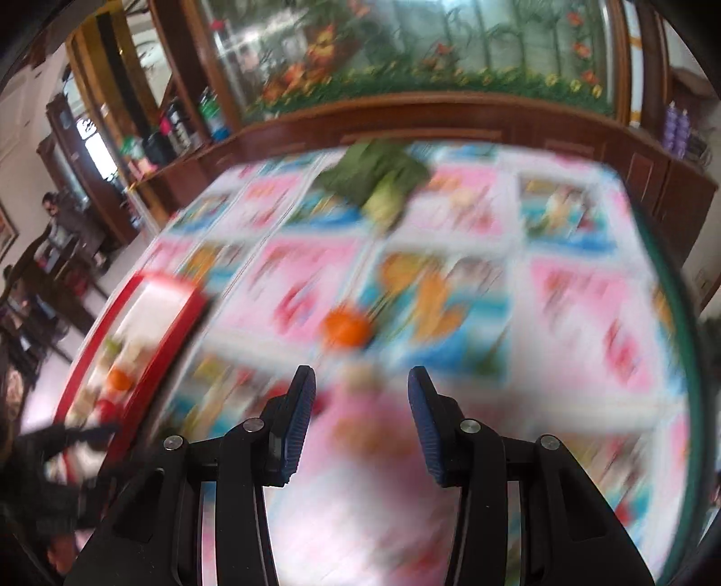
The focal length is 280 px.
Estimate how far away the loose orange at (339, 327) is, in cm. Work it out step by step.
Physical size ≈ 3.6 cm
Endpoints: (320, 326), (372, 329)
Apparent size = √((372 − 320)² + (329 − 326)²) = 52 px
Depth = focal length × physical size ÷ apparent size = 280 × 3.6 ÷ 52 = 19.4 cm
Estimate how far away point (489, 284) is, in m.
0.21
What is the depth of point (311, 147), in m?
1.12
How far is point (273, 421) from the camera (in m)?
0.08
